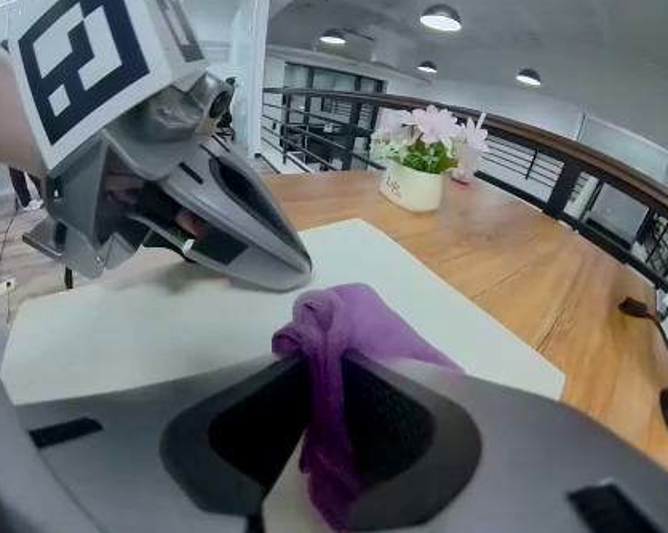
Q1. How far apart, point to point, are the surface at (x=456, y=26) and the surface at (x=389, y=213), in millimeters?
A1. 3552

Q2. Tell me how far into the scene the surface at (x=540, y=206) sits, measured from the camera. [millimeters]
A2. 688

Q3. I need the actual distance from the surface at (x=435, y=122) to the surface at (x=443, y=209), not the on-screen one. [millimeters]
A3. 198

